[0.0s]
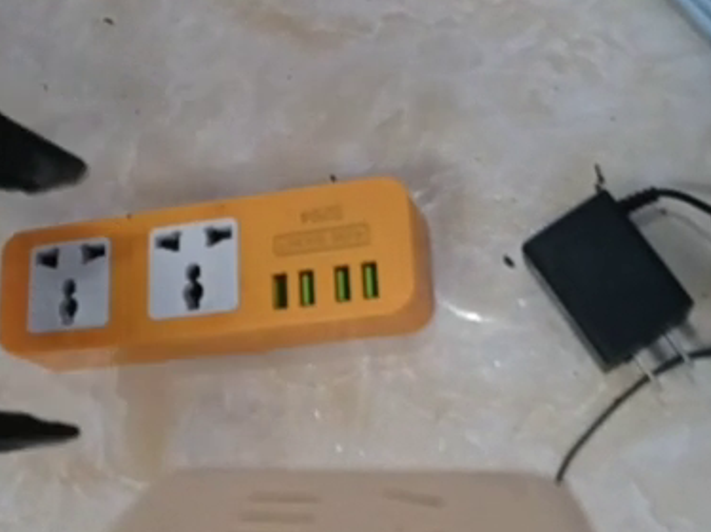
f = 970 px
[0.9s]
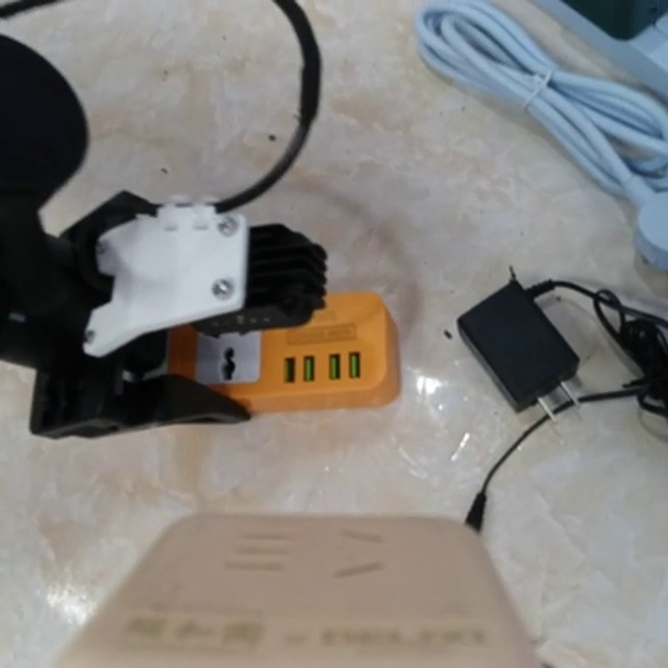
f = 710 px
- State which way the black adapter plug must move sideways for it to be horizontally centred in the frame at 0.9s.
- left
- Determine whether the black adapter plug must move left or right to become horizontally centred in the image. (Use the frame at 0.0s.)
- left
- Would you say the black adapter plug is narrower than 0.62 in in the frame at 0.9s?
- no
